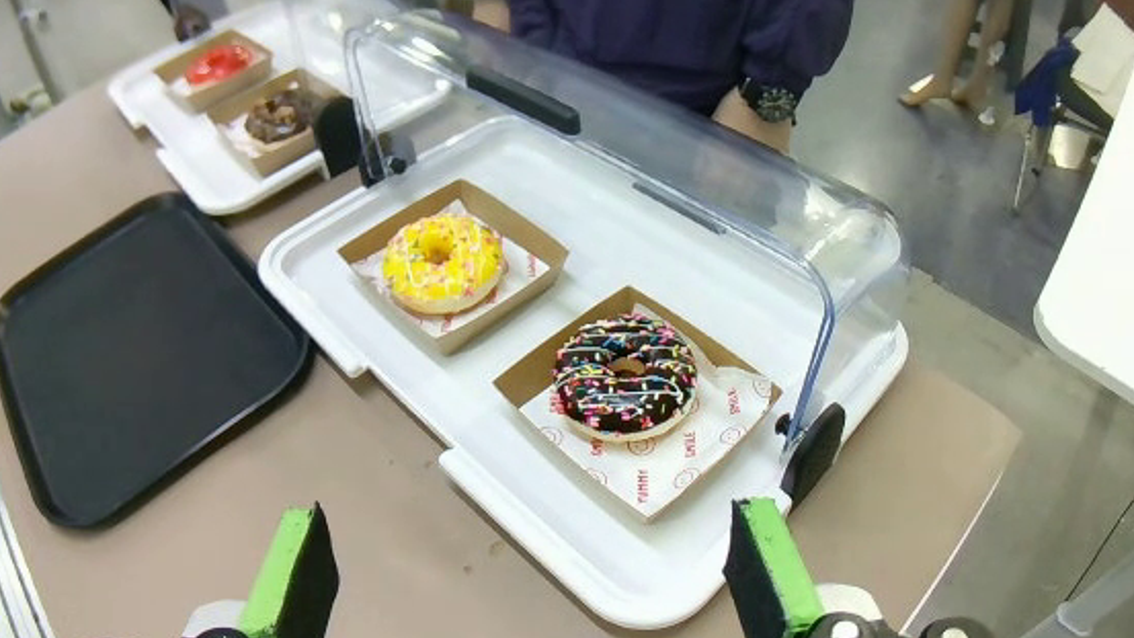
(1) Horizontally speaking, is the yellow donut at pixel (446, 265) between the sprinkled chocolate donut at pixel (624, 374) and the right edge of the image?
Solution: No
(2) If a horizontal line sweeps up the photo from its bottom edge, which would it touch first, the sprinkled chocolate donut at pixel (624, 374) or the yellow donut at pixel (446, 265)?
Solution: The sprinkled chocolate donut
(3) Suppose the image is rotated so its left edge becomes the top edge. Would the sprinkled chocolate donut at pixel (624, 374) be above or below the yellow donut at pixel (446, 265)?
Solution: Below
